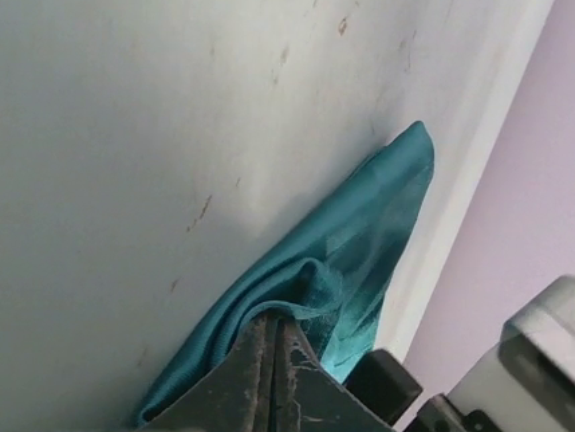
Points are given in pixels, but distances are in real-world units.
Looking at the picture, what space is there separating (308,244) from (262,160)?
1.72 inches

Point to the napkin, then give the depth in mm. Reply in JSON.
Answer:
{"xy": [343, 250], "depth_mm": 179}

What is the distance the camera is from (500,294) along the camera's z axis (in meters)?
0.752

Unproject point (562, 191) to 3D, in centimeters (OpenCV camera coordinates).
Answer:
(32.8, -2.9, 69.2)

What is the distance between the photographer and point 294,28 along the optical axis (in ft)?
0.373

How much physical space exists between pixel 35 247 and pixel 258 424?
3.8 centimetres

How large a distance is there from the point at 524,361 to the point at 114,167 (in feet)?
0.437

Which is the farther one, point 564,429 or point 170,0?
point 564,429

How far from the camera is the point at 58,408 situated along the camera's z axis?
0.089 m

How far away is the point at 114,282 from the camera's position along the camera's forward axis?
3.56 inches

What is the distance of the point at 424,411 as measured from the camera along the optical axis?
198 millimetres

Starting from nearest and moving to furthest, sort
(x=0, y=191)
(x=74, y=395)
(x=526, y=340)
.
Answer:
1. (x=0, y=191)
2. (x=74, y=395)
3. (x=526, y=340)

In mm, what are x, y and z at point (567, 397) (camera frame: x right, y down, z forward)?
(76, 50, 154)

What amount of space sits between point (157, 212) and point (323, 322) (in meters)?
0.097

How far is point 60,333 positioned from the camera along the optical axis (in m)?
0.083

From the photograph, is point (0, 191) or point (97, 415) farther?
point (97, 415)

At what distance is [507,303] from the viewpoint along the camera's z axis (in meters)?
0.750

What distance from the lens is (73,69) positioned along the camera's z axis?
0.219 ft
